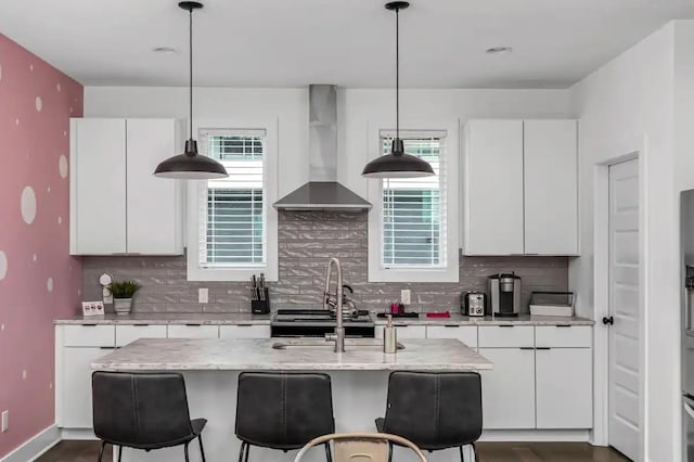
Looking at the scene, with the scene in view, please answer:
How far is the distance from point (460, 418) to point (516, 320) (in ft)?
7.16

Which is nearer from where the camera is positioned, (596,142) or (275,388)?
(275,388)

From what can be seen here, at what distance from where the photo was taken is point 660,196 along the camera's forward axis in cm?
398

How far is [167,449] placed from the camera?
354cm

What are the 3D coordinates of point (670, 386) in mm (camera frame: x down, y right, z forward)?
(894, 1860, 3838)

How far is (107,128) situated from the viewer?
17.2 feet

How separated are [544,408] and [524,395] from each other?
0.18 meters

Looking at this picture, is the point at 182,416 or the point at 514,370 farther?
the point at 514,370

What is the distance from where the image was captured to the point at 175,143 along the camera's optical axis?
17.3ft

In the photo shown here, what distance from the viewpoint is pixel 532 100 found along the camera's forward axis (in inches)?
223

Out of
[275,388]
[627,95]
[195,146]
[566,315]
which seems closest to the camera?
[275,388]

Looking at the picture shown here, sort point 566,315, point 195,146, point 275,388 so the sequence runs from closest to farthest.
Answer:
point 275,388, point 195,146, point 566,315

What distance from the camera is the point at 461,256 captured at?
18.5 ft

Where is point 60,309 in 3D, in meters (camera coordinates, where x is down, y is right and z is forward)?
(0.60, -2.18, 5.07)

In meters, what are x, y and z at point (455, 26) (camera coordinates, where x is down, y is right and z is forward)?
(-1.23, 0.66, 4.02)

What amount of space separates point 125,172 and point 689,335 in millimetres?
4076

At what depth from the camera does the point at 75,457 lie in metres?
4.62

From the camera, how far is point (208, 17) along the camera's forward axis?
152 inches

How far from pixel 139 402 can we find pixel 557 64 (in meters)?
3.68

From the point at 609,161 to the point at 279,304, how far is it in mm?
2819

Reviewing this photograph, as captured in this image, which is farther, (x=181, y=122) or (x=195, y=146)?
(x=181, y=122)

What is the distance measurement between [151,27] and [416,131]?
245 centimetres

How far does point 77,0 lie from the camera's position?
11.6 ft
